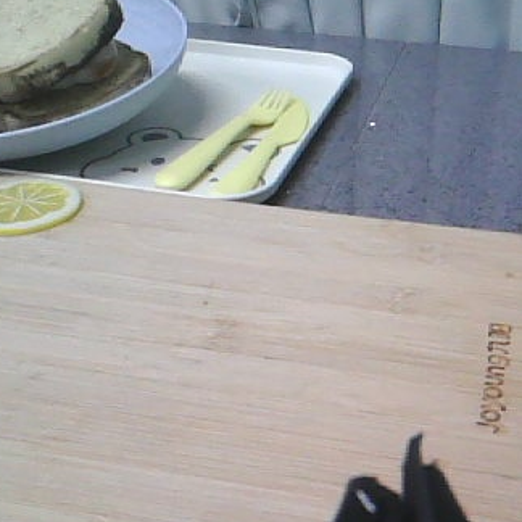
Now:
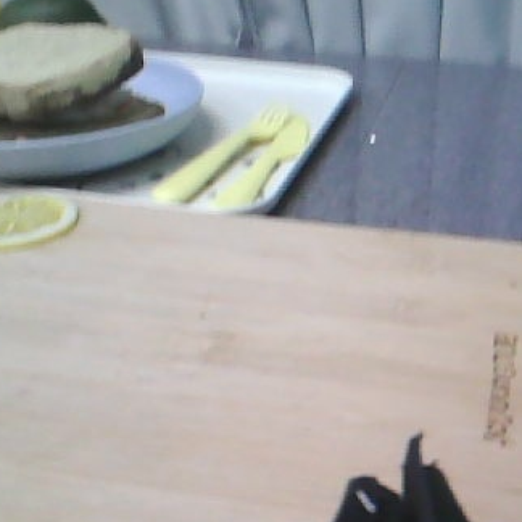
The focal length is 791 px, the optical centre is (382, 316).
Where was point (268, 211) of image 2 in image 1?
[268, 198]
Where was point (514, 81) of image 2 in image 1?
[513, 66]
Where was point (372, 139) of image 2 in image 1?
[372, 124]
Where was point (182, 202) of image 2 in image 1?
[184, 188]
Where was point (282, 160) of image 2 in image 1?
[282, 146]
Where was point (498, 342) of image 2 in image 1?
[493, 331]
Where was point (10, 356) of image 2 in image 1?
[22, 341]
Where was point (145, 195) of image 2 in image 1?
[147, 181]
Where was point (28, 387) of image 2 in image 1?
[40, 371]
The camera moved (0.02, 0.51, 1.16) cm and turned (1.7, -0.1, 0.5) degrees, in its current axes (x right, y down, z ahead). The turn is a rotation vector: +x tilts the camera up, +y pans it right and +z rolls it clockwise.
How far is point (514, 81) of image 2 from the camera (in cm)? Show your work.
In image 1: (513, 66)
Lens distortion: small
With the camera's turn undone = (513, 66) rotated by (-1.7, 0.1, -0.5) degrees = (511, 90)
Disparity in y = 90 - 81 = 9 px, too small to triangulate
Depth by eye ≈ 70.5 cm
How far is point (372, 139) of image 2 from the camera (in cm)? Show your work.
In image 1: (372, 124)
Lens distortion: small
With the camera's turn undone = (372, 124) rotated by (-1.7, 0.1, -0.5) degrees = (372, 149)
Disparity in y = 149 - 139 = 10 px
Pixels from centre = 149 - 316 = -167 px
Depth = (focal length * move down - pixels from centre * move ahead) / disparity = (791 * 0.51 - (-167) * 1.16) / 10 = (403.41 - (-193.72)) / 10 = 597.13 / 10 = 59.7 cm
